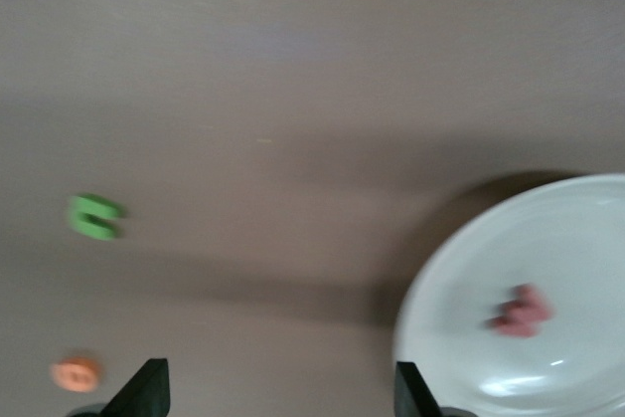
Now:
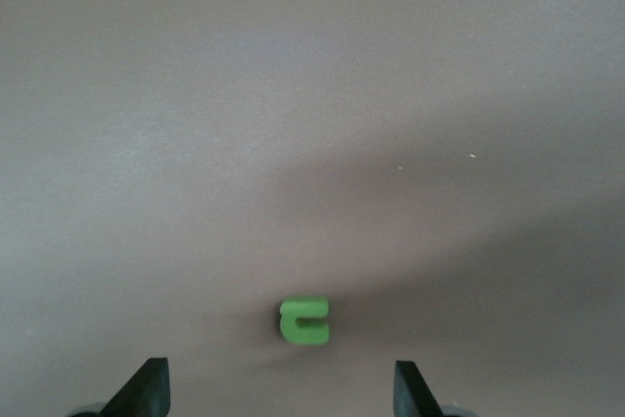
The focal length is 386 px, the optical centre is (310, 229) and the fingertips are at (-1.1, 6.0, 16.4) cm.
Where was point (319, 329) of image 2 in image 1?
[98, 227]
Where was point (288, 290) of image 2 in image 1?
[92, 188]
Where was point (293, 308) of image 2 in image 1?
[81, 202]
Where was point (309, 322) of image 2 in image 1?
[92, 218]
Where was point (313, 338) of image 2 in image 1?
[90, 232]
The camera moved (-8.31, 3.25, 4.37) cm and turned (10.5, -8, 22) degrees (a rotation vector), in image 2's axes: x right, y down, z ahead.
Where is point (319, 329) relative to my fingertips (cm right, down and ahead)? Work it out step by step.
Same point in image 1: (98, 227)
Lens distortion: small
With the camera's turn undone = (98, 227) rotated by (-10.5, 8, -22) degrees = (184, 363)
Parallax in x = 184 - 319 = -135 px
Pixels from centre = 184 - 310 = -126 px
Depth = (focal length * move right - pixels from centre * move ahead) / parallax = (386 * (-8.31) - (-126) * 4.37) / (-135) = (-3207.66 - (-550.62)) / (-135) = -2657.04 / (-135) = 19.7 cm
Right of the camera = (x - centre x) * depth / focal length = (319 - 310) * 19.7 / 386 = 0.5 cm
Down from the camera = (y - centre y) * depth / focal length = (329 - 229) * 19.7 / 386 = 5.1 cm
Offset = (right, down, depth) - fingertips = (0.5, 5.1, 19.7) - (-1.1, 6.0, 16.4) = (1.6, -0.9, 3.3) cm
If I closed now, would that point be between the fingertips? no
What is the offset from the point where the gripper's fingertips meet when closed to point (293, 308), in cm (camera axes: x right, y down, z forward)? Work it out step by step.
Same point in image 1: (81, 202)
Lens distortion: small
With the camera's turn undone = (81, 202) rotated by (-10.5, 8, -22) degrees = (163, 345)
Parallax in x = 163 - 293 = -130 px
Pixels from centre = 163 - 310 = -147 px
Depth = (focal length * move right - pixels from centre * move ahead) / parallax = (386 * (-8.31) - (-147) * 4.37) / (-130) = (-3207.66 - (-642.39)) / (-130) = -2565.27 / (-130) = 19.7 cm
Right of the camera = (x - centre x) * depth / focal length = (293 - 310) * 19.7 / 386 = -0.9 cm
Down from the camera = (y - centre y) * depth / focal length = (308 - 229) * 19.7 / 386 = 4.0 cm
Offset = (right, down, depth) - fingertips = (-0.9, 4.0, 19.7) - (-1.1, 6.0, 16.4) = (0.2, -2.0, 3.3) cm
If I closed now, would that point be between the fingertips? no
